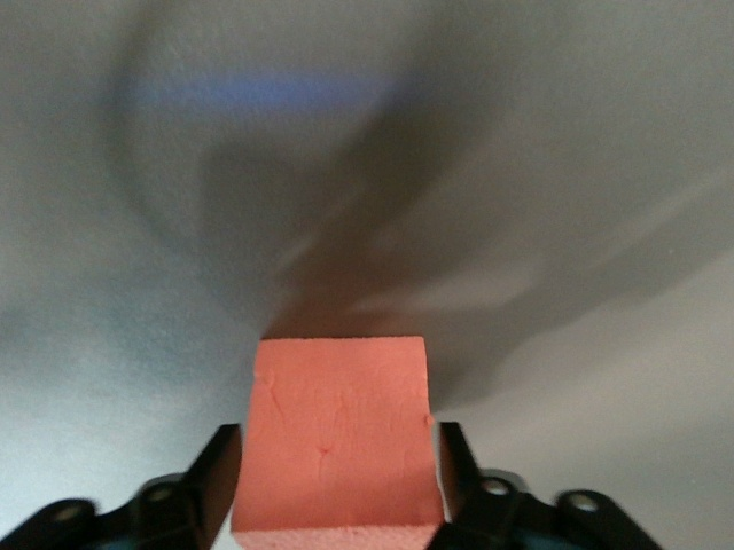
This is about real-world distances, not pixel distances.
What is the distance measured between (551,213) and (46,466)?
0.859 feet

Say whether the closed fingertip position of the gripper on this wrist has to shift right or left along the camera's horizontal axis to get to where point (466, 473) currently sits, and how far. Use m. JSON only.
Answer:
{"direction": "right", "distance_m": 0.037}

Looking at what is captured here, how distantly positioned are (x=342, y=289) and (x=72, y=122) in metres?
0.085

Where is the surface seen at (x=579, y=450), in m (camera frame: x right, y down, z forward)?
(0.105, 0.088, 0.221)

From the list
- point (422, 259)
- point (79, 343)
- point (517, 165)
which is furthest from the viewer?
point (79, 343)

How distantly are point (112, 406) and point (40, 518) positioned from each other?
98 mm

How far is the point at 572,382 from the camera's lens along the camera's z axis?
0.597ft

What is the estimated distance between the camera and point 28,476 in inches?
8.96

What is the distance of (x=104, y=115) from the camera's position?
0.353 feet

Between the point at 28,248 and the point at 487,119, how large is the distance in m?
0.138

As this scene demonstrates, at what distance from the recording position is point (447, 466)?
5.38 inches

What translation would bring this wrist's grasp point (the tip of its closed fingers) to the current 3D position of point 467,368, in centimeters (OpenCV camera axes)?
(4.9, -2.3, 1.2)

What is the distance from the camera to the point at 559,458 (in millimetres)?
227

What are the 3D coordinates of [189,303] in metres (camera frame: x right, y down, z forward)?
(-0.061, 0.009, 0.150)

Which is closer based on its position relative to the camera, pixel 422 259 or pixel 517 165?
pixel 517 165

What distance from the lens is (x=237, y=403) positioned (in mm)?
189

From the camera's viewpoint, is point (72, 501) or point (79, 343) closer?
point (72, 501)

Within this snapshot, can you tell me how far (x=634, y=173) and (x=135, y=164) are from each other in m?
0.132

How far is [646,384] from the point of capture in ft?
0.595

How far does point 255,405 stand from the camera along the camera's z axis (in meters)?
0.144

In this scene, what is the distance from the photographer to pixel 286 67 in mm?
100

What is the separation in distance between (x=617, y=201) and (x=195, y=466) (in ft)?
0.461

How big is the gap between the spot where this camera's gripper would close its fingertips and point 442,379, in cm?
4.7

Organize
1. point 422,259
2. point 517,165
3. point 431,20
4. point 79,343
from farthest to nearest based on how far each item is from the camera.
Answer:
1. point 79,343
2. point 422,259
3. point 517,165
4. point 431,20

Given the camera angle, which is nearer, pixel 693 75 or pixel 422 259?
pixel 693 75

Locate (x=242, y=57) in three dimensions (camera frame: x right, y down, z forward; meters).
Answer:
(-0.028, -0.049, 0.099)

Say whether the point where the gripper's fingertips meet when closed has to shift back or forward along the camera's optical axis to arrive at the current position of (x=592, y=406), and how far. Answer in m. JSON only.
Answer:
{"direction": "forward", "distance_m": 0.030}
